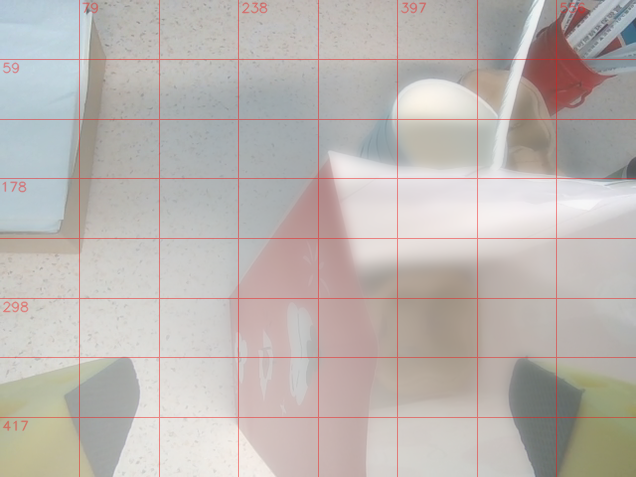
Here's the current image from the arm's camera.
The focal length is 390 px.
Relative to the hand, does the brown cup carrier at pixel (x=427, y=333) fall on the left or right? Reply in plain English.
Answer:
I'm going with right.
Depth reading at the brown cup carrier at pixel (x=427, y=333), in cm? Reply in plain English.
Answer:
Its depth is about 37.8 centimeters.
